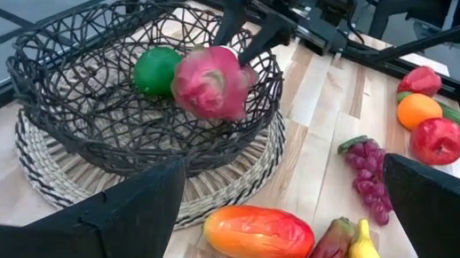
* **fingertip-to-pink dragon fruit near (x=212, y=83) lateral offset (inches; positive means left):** 2
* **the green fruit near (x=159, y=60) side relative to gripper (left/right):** left
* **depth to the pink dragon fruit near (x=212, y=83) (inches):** 12
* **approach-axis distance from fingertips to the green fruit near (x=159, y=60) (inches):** 13
